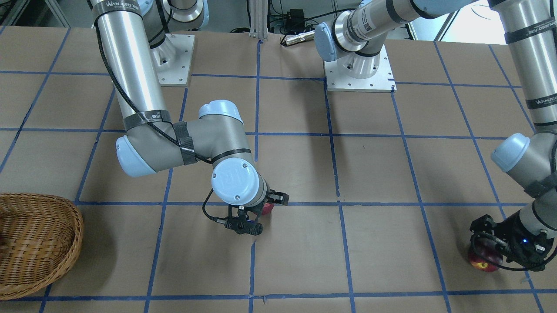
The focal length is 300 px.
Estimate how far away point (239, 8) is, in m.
2.321
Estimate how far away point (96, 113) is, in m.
0.984
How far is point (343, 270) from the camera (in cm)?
77.4
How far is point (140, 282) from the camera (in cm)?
73.9
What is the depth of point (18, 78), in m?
1.039
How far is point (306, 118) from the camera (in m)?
1.008
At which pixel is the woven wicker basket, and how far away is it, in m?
(41, 235), 0.767 m
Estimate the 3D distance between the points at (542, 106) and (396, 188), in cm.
39.2
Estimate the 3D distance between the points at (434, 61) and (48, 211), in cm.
136.4
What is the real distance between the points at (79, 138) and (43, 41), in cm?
50.6
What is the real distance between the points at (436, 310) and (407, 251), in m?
0.147
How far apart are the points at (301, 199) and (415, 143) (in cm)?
42.9
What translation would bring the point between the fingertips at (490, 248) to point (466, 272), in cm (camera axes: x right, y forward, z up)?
-5.4, 1.1, -6.7
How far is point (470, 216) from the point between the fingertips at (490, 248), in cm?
10.9
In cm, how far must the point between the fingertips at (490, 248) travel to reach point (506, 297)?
12.2
